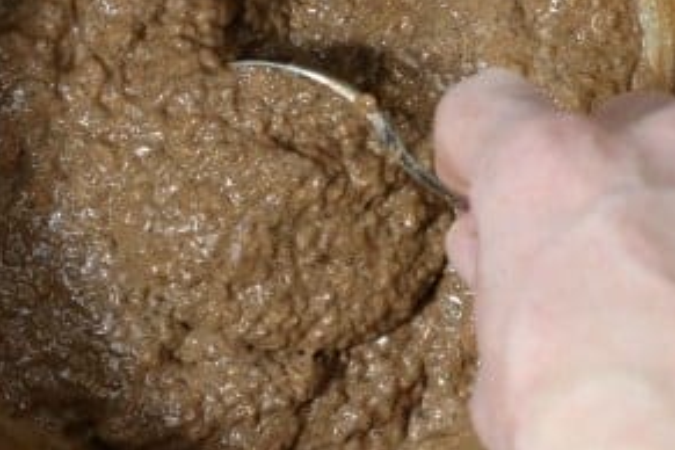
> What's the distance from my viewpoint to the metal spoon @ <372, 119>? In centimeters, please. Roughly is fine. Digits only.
49
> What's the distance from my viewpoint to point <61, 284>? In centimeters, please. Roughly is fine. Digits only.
50
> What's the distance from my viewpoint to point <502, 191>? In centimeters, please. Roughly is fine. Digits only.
41
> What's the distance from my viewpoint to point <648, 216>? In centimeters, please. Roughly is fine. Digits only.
39
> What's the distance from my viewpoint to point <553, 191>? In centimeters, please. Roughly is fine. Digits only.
40
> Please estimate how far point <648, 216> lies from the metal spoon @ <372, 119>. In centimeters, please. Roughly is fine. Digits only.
11
